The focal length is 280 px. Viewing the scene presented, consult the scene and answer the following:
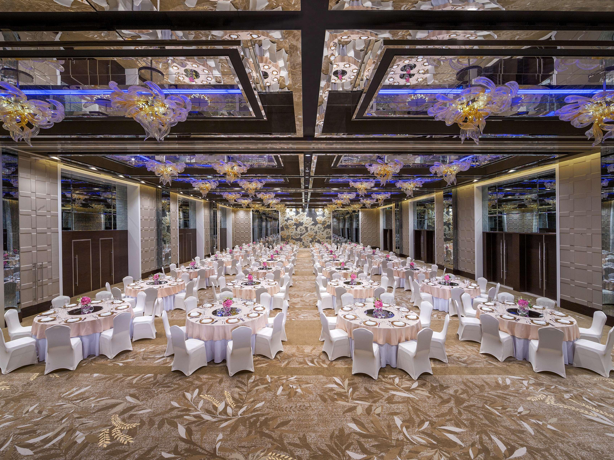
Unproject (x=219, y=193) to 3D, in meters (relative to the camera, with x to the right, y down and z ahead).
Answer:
(-5.52, -2.31, 17.86)

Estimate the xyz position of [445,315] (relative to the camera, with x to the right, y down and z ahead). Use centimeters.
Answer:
(408, 253, 819)

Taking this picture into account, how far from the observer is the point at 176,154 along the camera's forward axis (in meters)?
7.78

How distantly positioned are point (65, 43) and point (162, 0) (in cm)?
177

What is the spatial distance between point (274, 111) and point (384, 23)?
11.0 ft

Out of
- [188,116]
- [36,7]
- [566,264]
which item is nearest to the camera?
[36,7]

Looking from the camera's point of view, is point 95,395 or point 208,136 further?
point 208,136

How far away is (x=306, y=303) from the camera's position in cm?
948

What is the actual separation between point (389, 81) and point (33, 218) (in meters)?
10.2

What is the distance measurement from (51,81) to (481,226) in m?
15.1

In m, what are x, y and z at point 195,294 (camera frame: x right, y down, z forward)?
(-3.49, 2.04, 8.86)

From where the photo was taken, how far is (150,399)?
422 centimetres

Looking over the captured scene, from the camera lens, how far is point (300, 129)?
6.04 meters

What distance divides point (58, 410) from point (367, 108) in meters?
7.01

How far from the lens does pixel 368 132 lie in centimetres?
610

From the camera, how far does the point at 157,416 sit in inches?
151

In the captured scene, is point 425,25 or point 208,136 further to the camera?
point 208,136

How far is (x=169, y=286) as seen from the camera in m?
8.63

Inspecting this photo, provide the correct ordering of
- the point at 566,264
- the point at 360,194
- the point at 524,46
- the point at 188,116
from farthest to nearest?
the point at 360,194, the point at 566,264, the point at 188,116, the point at 524,46

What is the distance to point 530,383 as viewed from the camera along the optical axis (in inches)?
179

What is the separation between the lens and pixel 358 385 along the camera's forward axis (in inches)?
178

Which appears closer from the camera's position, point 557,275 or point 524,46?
point 524,46

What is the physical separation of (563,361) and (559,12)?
5.35 metres
